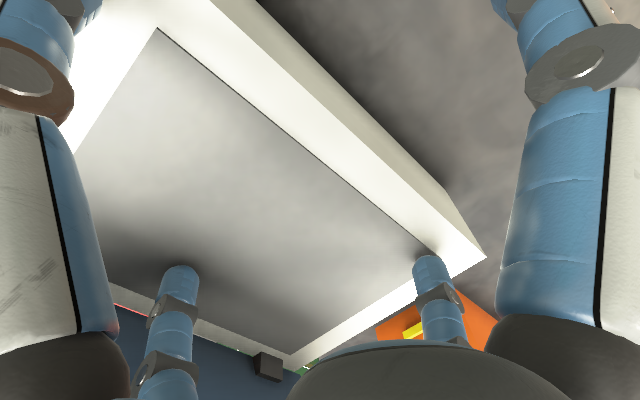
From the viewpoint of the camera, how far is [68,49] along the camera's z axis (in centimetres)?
9.0

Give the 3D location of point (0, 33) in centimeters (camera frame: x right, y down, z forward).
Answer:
(-6.8, -3.6, 7.4)

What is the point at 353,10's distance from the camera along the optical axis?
8.34 inches

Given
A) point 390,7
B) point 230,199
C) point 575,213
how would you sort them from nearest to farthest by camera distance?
point 575,213 < point 230,199 < point 390,7

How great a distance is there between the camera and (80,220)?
62 millimetres

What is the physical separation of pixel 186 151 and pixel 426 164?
19.3cm

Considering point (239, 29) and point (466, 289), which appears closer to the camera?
point (239, 29)

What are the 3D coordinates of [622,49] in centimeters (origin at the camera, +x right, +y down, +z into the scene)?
(5.9, -2.9, 6.7)

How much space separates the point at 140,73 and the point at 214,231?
93 millimetres

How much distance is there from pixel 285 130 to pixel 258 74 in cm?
2.9

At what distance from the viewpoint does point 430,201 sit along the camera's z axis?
0.215 m

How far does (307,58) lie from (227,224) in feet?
0.365

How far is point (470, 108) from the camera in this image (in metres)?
0.258

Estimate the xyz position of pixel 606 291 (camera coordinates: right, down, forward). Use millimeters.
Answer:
(41, 13, 50)

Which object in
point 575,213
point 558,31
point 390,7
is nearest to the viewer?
point 575,213

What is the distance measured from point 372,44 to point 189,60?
0.417 feet

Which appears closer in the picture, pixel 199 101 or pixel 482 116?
pixel 199 101

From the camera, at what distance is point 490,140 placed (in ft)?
0.909

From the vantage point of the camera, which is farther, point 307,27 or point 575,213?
point 307,27

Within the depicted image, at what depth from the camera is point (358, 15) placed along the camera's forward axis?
0.701 feet

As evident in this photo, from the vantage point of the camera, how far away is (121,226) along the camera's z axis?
196 millimetres

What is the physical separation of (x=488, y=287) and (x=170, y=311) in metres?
0.352

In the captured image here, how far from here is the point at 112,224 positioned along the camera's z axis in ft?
0.639
